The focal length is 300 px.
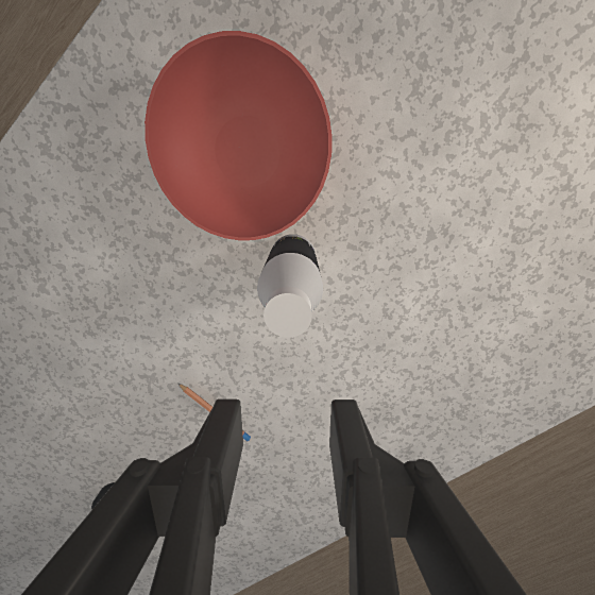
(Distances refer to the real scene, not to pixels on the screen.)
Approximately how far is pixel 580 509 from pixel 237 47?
2245 mm

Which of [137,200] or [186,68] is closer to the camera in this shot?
[186,68]

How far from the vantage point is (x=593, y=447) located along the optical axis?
4.276ft

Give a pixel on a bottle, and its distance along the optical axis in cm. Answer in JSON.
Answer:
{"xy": [290, 275], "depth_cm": 20.3}

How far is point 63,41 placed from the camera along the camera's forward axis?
2.625 ft

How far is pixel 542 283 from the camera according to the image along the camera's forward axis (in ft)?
1.129

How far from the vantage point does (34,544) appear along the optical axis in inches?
20.42

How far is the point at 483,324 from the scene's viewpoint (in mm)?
363

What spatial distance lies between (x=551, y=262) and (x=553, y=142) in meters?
0.127

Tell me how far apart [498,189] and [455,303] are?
130 mm

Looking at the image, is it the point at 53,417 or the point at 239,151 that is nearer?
the point at 239,151

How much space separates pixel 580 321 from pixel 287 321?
1.296 ft

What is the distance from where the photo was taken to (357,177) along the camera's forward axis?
12.00 inches

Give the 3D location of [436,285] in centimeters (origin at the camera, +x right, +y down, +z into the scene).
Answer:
(16.2, -1.4, 34.6)

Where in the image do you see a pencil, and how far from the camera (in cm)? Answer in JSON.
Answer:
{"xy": [205, 404], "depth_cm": 40.1}

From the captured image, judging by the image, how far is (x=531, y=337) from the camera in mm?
369

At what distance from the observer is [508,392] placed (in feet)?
1.309

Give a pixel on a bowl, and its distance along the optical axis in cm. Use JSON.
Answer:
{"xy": [238, 135], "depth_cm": 28.8}

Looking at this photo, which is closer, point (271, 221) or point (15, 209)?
point (271, 221)

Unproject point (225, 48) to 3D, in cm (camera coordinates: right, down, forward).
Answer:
(-5.8, -20.1, 23.8)
